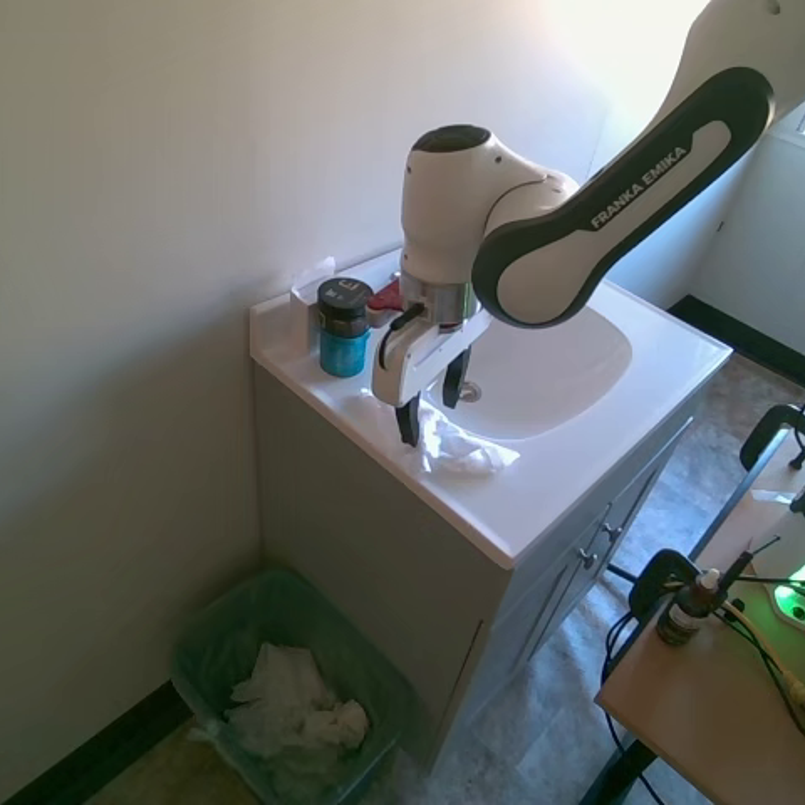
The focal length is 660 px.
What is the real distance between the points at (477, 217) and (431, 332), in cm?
12.9
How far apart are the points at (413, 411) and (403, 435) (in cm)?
5.5
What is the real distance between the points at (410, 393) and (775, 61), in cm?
41.6
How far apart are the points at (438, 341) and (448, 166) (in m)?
0.192
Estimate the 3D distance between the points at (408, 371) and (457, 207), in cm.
17.0
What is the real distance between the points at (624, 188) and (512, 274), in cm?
10.4
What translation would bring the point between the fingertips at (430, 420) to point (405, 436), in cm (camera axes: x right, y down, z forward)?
-3.0, 1.9, -3.3
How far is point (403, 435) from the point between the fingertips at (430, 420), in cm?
5.0
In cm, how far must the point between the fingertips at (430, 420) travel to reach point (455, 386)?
5.2
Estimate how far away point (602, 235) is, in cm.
51.7
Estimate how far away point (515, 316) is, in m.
0.558
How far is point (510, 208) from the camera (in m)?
0.577
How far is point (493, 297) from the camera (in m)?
0.554
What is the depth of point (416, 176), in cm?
59.5
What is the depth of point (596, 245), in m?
0.521
